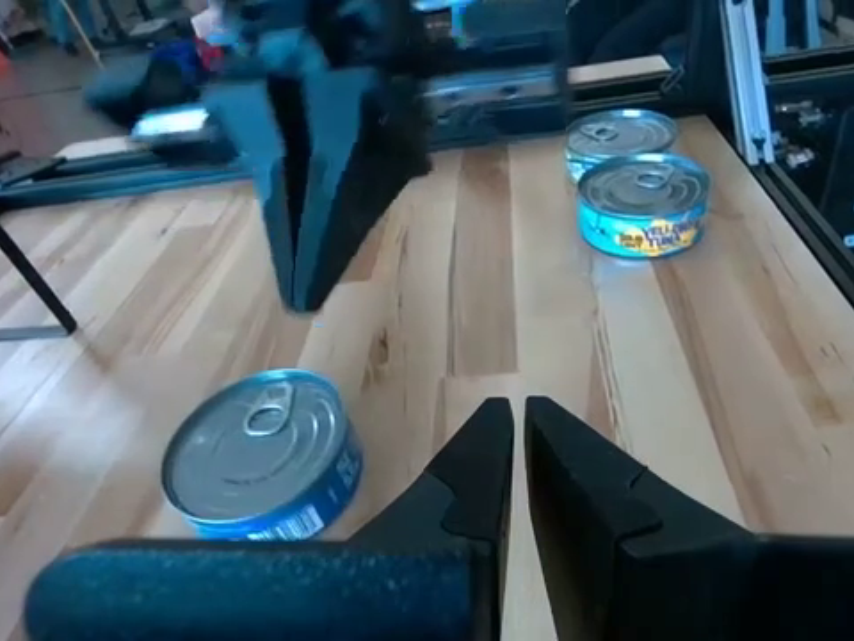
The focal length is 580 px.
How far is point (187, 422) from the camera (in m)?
0.272
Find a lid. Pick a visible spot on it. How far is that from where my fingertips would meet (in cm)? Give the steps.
Where the fingertips would meet: at (523, 426), depth ≈ 11.0 cm
Lid: at (258, 442), depth ≈ 25.8 cm
Ahead = object depth - fingertip depth = 25.8 - 11.0 = 14.8 cm
Right of the fingertips ≈ -10.5 cm
Down from the fingertips ≈ 3.3 cm
Total distance = sqrt(ahead^2 + right^2 + down^2) = sqrt(14.8^2 + (-10.5)^2 + 3.3^2) = 18.4 cm
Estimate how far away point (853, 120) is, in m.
0.512
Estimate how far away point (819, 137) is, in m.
0.527
